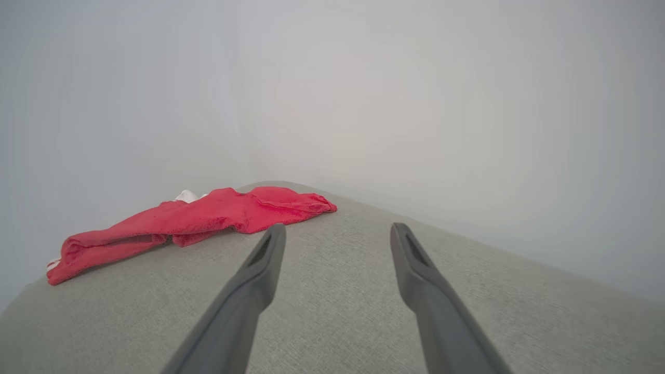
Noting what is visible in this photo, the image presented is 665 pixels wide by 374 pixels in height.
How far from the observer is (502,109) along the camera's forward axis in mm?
415

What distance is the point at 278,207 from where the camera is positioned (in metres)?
0.437

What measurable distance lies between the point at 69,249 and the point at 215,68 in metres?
0.767

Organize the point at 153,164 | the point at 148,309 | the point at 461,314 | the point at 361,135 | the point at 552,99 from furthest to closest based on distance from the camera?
the point at 153,164, the point at 361,135, the point at 552,99, the point at 148,309, the point at 461,314

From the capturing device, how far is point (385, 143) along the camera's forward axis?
57.5 cm

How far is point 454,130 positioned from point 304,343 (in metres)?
0.439

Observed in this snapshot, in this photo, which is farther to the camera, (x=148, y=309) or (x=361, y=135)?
(x=361, y=135)

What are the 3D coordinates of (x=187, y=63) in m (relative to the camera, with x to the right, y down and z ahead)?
(-0.470, -0.463, 0.814)

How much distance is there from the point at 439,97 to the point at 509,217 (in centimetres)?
25.6

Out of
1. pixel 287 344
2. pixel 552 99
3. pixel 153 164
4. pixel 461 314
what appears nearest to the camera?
pixel 461 314

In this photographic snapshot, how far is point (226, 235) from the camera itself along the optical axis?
41.6cm

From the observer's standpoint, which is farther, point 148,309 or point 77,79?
point 77,79

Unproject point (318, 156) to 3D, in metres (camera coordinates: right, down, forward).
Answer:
(-0.043, -0.144, 0.732)

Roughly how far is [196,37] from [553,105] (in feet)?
3.192

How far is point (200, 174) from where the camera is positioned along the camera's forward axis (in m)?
0.923

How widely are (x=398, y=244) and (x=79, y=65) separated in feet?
3.069

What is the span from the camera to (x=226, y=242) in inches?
15.51

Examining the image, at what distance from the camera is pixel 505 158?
0.439 meters

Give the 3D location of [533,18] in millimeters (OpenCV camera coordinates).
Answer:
(283, -266, 348)

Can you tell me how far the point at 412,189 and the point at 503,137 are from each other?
199 mm

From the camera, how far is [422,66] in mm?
464

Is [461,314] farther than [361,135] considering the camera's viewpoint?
No

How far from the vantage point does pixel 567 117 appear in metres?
0.367
